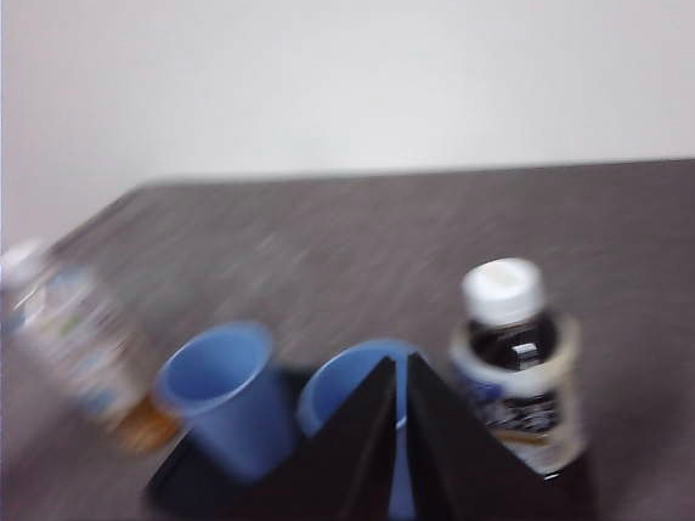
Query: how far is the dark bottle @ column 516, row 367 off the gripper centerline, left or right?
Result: Right 2.1 inches
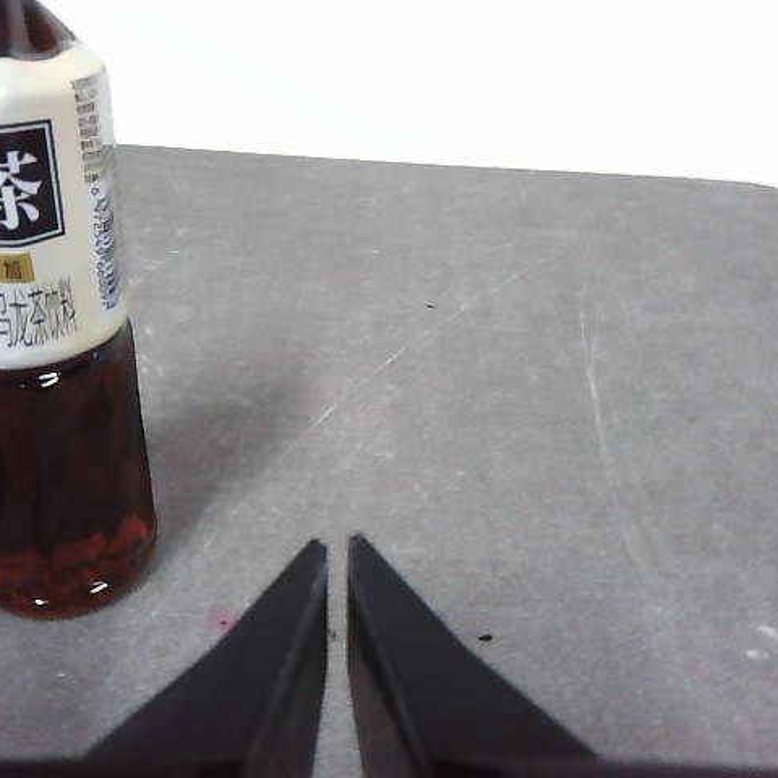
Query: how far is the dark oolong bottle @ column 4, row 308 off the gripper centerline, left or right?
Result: Left 3.1 inches
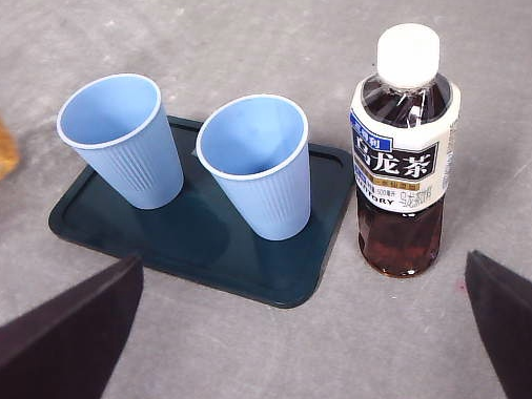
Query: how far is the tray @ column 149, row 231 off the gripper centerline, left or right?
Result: Left 5.5 inches
